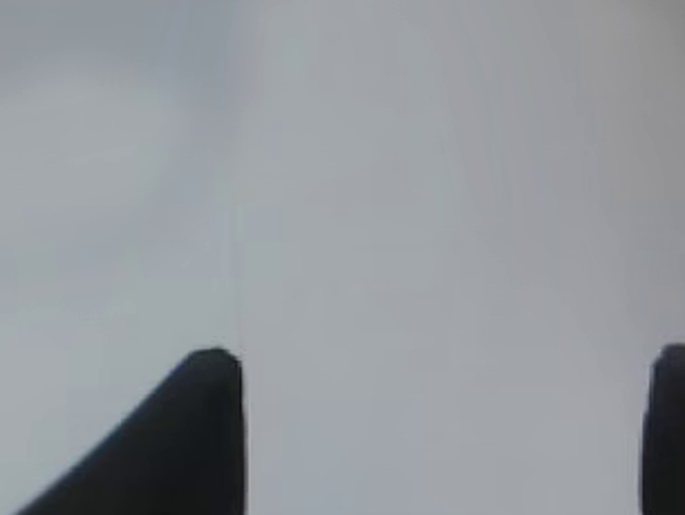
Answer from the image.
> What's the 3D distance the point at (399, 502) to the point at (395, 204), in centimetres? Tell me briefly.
roughly 7.9 centimetres
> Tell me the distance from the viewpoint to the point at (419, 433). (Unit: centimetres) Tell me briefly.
That's 29.8 centimetres.
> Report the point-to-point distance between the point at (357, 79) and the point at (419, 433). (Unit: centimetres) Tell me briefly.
It's about 9.5 centimetres.
